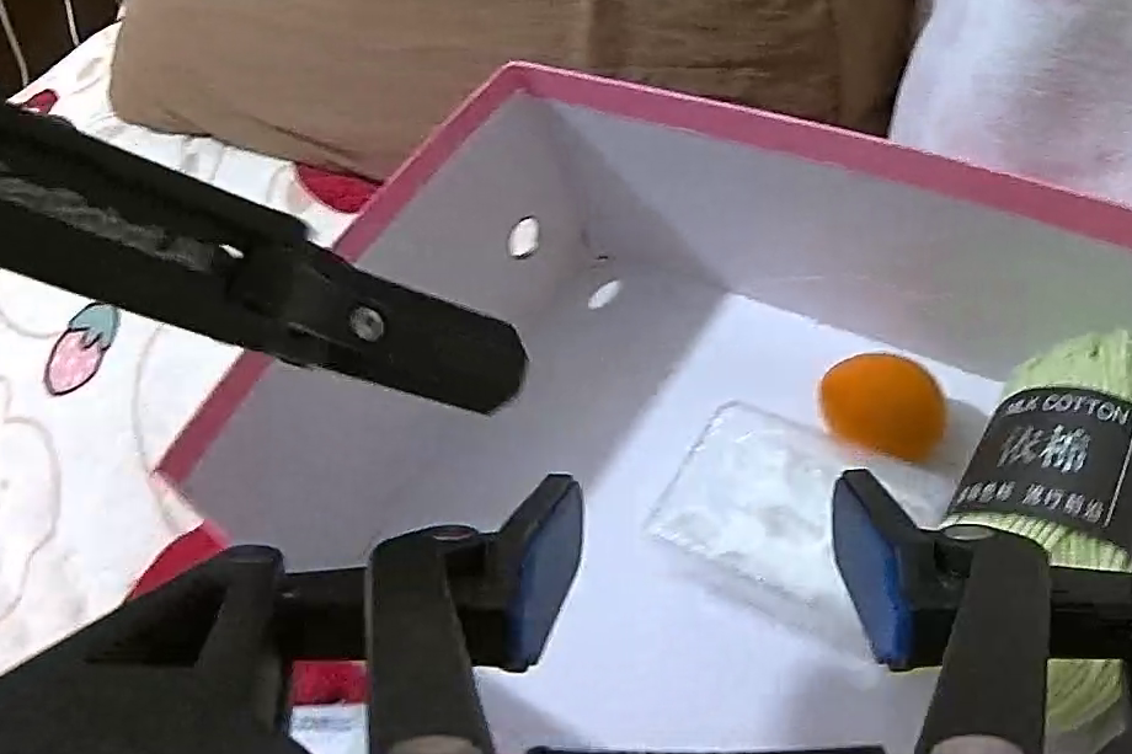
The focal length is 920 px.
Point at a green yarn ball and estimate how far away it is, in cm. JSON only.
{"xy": [1106, 361], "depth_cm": 24.3}
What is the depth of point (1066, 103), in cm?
26.3
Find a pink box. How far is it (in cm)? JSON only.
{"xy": [709, 255], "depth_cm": 37.1}
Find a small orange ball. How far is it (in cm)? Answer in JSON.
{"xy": [880, 400], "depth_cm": 29.6}
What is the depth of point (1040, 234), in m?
0.258
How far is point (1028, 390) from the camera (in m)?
0.255
